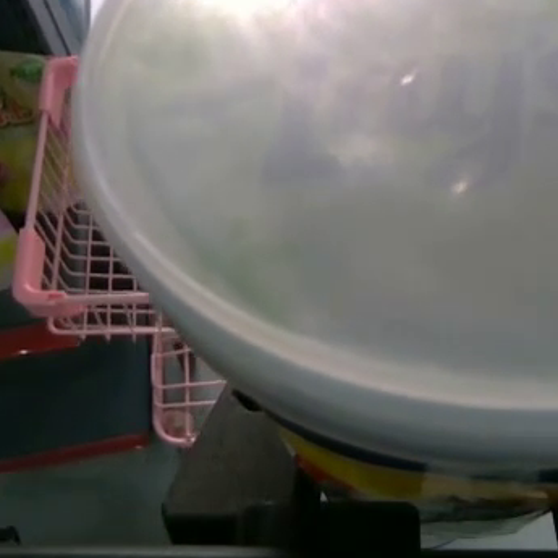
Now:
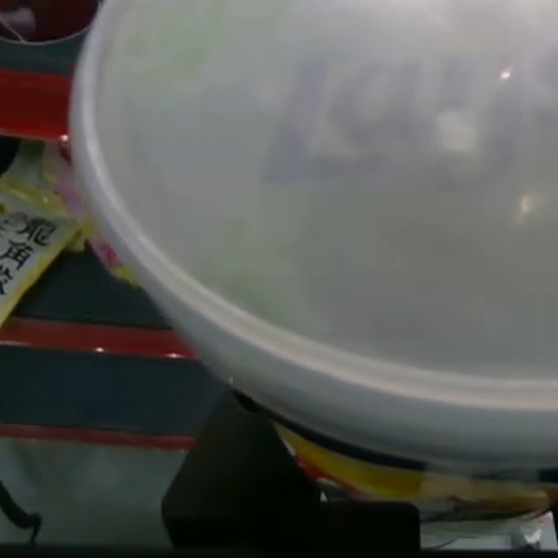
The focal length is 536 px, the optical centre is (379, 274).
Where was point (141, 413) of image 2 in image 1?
[37, 431]
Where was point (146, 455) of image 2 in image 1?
[57, 473]
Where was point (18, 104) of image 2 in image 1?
out of view
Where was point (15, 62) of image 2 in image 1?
out of view
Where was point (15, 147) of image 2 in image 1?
out of view
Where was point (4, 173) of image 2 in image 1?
out of view
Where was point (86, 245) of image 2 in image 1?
out of view
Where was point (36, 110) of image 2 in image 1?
out of view
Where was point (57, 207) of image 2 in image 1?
out of view
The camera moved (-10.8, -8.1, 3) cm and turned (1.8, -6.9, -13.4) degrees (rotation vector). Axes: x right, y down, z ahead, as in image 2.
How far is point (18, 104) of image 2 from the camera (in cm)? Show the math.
In image 1: out of view, so can't triangulate
Estimated depth ≈ 31.3 cm
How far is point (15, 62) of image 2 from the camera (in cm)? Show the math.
In image 1: out of view, so can't triangulate
Estimated depth ≈ 30.2 cm
